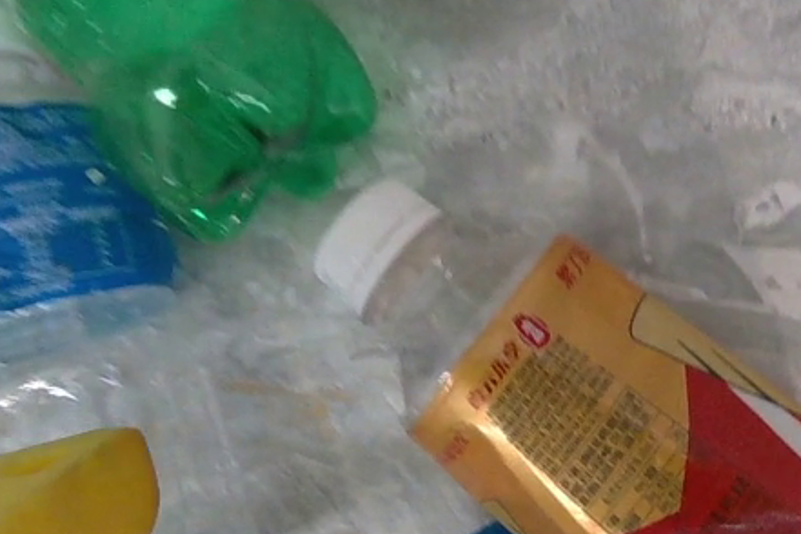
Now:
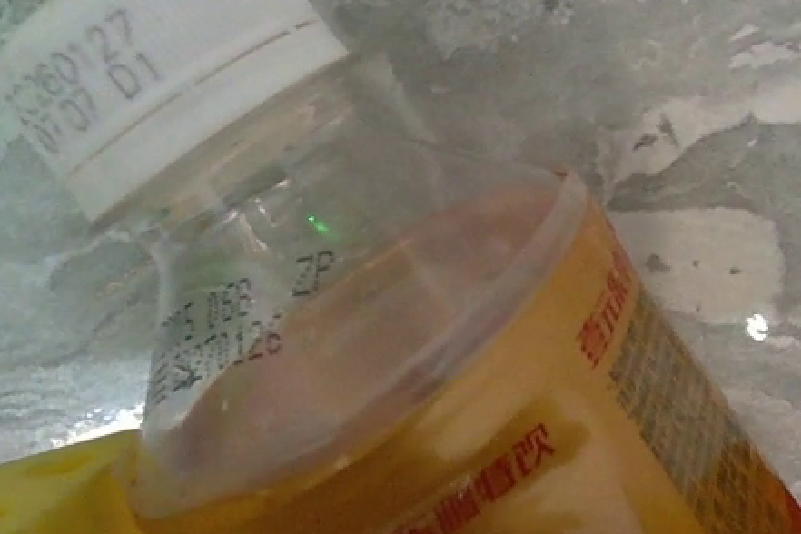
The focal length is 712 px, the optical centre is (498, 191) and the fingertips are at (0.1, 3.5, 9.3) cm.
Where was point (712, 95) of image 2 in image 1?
out of view
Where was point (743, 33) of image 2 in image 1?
out of view
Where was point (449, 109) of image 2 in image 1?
[650, 182]
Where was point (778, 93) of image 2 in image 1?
out of view
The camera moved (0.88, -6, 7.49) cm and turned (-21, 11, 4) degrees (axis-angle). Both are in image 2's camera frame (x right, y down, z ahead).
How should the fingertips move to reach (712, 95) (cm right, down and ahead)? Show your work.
Same point in image 1: out of view, so can't triangulate
Estimated depth ~ 10.4 cm
Right of the camera = (x - centre x) * depth / focal length = (712 - 498) * 10.4 / 712 = 3.1 cm
Down from the camera = (y - centre y) * depth / focal length = (95 - 191) * 10.4 / 712 = -1.4 cm
From the fingertips = (right, down, depth) - fingertips = (3.1, -1.4, 10.4) - (0.1, 3.5, 9.3) = (3.0, -4.9, 1.1) cm
If I closed now, would that point be between the fingertips? no
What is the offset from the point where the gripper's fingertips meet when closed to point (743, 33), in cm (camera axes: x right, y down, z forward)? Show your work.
Same point in image 1: out of view, so can't triangulate
Estimated depth ~ 10.2 cm
Right of the camera = (x - centre x) * depth / focal length = (743 - 498) * 10.2 / 712 = 3.5 cm
Down from the camera = (y - centre y) * depth / focal length = (33 - 191) * 10.2 / 712 = -2.3 cm
From the fingertips = (right, down, depth) - fingertips = (3.5, -2.3, 10.2) - (0.1, 3.5, 9.3) = (3.4, -5.8, 0.9) cm
If I closed now, would that point be between the fingertips? no
